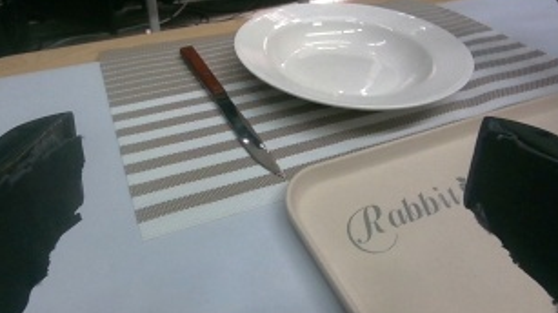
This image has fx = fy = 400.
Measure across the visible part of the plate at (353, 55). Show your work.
Physical span ≈ 20.7 cm
Edges: (234, 45), (473, 67)
Apparent span = √((473 − 234)² + (67 − 45)²) = 240 px
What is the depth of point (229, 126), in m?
0.324
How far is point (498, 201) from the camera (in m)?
0.080
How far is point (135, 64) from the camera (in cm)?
41.2
